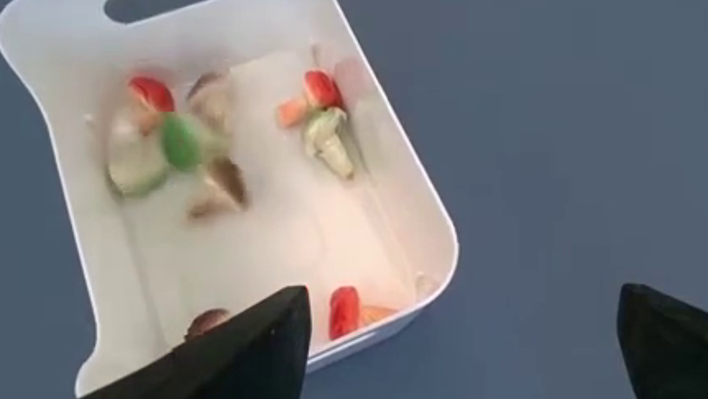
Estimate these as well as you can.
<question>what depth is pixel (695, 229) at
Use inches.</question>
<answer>Roughly 10.6 inches.</answer>
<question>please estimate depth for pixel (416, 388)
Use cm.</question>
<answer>Its depth is about 24.9 centimetres.</answer>
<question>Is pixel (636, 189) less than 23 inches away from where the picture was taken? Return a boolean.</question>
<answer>True</answer>
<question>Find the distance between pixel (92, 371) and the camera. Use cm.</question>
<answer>That's 18.8 centimetres.</answer>
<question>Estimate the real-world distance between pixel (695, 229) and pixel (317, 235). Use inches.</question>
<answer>Somewhere around 8.1 inches.</answer>
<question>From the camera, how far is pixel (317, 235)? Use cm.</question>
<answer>Pixel (317, 235) sits about 27.8 centimetres away.</answer>
